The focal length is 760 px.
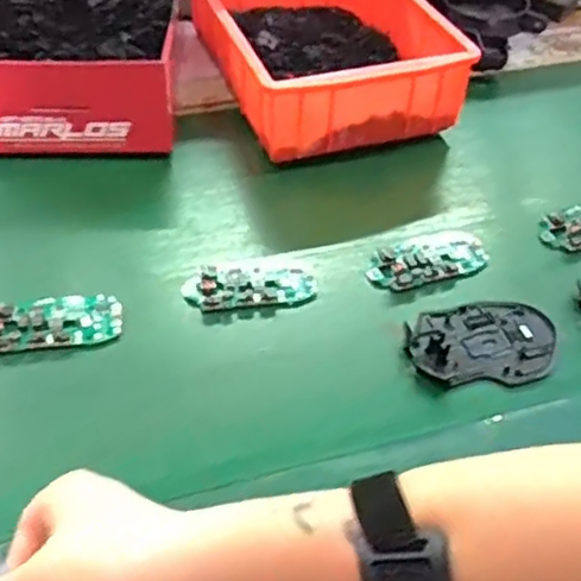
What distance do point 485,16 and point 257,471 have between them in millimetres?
624

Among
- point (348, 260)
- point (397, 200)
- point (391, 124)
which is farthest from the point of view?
point (397, 200)

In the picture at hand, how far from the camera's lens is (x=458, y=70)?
2.236 feet

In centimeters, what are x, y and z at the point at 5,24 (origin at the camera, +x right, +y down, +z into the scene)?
(-27.6, -25.8, 73.6)

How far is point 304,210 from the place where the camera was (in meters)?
1.02

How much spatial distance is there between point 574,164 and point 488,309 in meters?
0.56

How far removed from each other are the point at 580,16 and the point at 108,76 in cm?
61.9

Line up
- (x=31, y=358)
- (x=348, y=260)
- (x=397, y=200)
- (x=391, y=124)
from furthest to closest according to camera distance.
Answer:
(x=397, y=200) → (x=391, y=124) → (x=348, y=260) → (x=31, y=358)

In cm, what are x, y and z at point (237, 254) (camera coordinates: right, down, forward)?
(-4.3, -2.9, 62.0)

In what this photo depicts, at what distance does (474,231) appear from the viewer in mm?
652

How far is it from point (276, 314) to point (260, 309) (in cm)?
1.2

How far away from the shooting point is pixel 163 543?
33.4 centimetres

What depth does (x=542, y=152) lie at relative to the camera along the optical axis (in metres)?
1.08

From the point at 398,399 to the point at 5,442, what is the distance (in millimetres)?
267

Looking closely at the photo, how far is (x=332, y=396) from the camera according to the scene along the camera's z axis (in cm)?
54.0

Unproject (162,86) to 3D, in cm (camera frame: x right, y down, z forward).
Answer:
(-10.8, -17.2, 63.8)

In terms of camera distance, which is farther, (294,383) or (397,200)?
(397,200)

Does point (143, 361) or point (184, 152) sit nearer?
point (143, 361)

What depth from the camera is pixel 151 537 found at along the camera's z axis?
340mm

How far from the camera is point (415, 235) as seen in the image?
635 millimetres

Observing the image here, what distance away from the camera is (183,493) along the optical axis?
0.53 meters

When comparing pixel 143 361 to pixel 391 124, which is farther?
pixel 391 124
